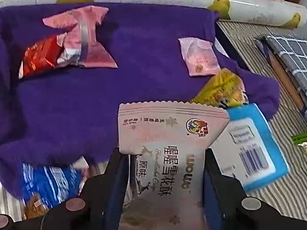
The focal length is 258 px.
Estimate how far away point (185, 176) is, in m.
0.102
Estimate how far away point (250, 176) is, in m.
0.217
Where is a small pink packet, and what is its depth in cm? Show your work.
Location: (198, 57)
Edges: (184, 61), (213, 51)
Size in pixels = √((213 - 184)² + (61 - 51)²) = 31 px
Real size ≈ 4.5 cm
Distance from the camera = focal length · real size / size in pixels = 258 · 4.5 / 31 = 37.5 cm
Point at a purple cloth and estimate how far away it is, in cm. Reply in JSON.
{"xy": [83, 88], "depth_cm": 28.5}
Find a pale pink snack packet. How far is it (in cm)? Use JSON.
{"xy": [166, 159], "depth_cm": 10.2}
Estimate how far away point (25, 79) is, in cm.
26.4
